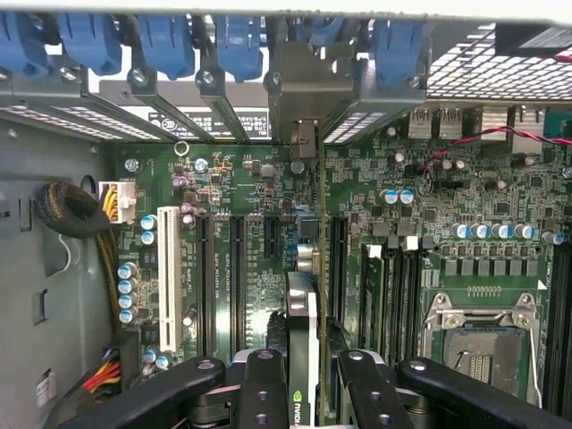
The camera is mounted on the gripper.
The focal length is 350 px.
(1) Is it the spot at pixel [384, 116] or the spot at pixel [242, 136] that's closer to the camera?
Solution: the spot at pixel [384, 116]
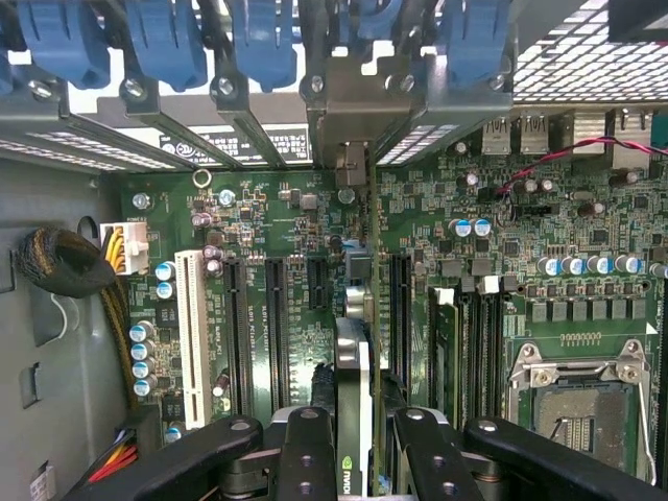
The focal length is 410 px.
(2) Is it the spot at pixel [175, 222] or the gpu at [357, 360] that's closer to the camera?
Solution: the gpu at [357, 360]
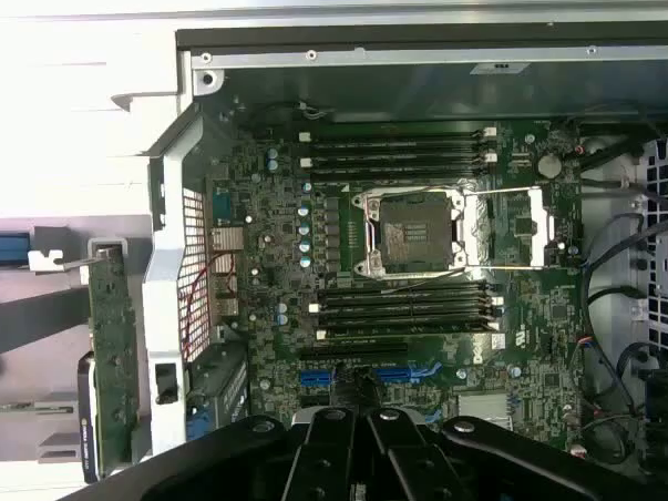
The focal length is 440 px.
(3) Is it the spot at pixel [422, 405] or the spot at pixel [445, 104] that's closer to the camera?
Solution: the spot at pixel [445, 104]
